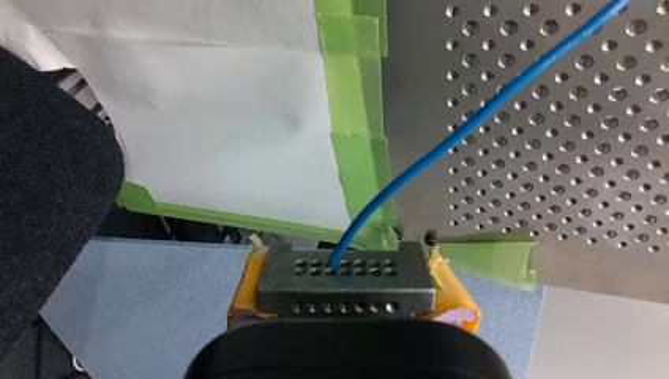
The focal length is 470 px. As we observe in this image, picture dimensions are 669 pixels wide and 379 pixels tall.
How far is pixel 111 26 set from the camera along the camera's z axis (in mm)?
378

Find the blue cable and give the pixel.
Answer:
[474, 119]

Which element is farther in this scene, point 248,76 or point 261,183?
point 261,183

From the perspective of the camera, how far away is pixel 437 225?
40.1cm

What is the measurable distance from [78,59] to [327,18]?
26.5cm

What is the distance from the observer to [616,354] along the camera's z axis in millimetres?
485

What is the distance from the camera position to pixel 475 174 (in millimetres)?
344

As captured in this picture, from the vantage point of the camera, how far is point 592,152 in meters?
0.300

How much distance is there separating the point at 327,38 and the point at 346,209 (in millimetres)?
168

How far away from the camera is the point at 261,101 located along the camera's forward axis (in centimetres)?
36.2

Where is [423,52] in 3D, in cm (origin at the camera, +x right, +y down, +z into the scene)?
(5.2, -9.0, 28.5)

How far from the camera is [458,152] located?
1.096 feet

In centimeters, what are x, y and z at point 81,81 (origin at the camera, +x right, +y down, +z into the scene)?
(-25.3, -12.0, 47.3)

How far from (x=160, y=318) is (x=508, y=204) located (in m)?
0.448

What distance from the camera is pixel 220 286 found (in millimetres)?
535

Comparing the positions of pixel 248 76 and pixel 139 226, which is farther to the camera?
pixel 139 226

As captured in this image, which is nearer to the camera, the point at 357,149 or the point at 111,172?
the point at 357,149

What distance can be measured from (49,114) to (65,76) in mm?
44
